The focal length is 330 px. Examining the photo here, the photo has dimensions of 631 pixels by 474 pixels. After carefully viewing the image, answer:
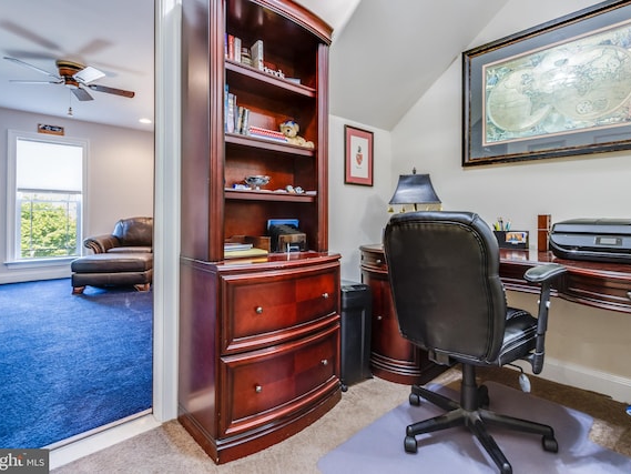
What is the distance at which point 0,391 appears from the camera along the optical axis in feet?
6.35

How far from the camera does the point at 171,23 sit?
5.56 feet

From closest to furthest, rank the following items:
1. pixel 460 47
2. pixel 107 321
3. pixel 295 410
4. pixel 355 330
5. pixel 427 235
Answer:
1. pixel 427 235
2. pixel 295 410
3. pixel 355 330
4. pixel 460 47
5. pixel 107 321

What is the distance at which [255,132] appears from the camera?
5.81 ft

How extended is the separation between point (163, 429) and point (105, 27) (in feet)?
10.4

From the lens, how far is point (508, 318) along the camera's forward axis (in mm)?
1468

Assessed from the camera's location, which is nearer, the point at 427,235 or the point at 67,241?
the point at 427,235

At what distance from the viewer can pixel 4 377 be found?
6.89 ft

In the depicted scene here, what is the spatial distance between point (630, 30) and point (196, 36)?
2314mm

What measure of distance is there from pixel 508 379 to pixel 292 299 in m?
1.58

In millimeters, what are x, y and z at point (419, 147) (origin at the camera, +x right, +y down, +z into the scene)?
(884, -759, 2738)

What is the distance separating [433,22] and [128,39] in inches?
105

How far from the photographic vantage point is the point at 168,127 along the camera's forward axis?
1.72 m

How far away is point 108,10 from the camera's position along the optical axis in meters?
2.60

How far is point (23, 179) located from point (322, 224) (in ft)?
18.4

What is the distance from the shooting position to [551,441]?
1.39 m

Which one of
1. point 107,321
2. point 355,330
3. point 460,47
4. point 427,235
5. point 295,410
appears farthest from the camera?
point 107,321

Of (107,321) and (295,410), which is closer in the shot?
(295,410)

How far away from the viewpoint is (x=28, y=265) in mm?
5246

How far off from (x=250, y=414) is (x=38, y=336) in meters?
2.44

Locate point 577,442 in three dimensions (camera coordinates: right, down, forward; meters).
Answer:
(1.21, 0.94, 1.47)

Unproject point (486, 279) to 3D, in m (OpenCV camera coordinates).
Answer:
(0.63, 0.16, 1.19)
